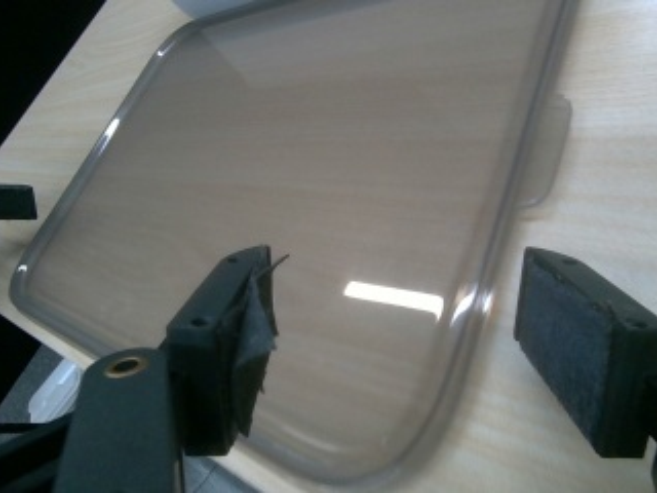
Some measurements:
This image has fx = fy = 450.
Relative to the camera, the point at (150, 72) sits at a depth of 36.7 cm.
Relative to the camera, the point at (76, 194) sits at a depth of 33.4 cm.
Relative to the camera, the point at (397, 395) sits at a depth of 13.8 cm.
